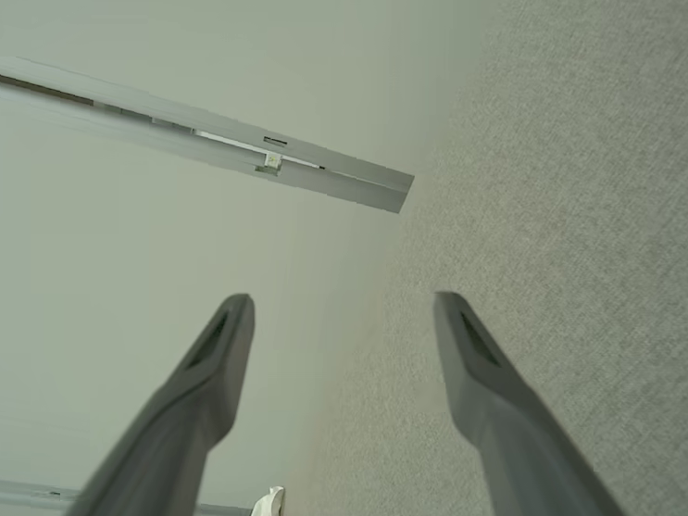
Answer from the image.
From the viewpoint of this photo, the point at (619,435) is 16.8 cm away.
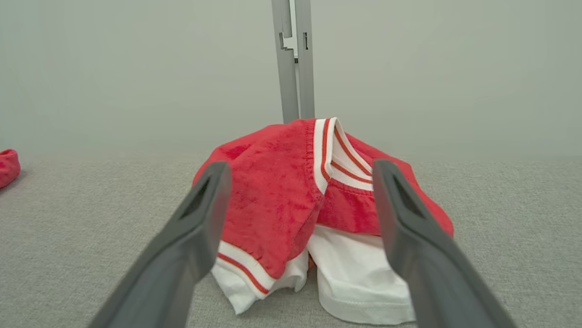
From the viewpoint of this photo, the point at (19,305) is 29.8 cm away.
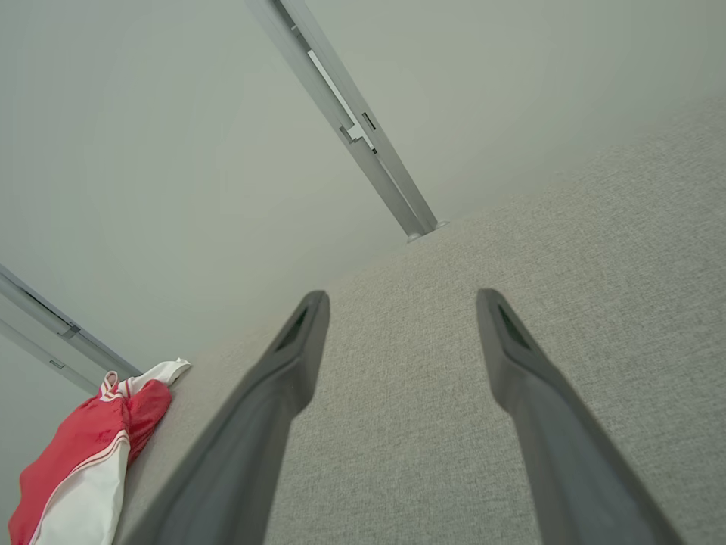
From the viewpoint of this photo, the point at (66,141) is 82.1 cm away.
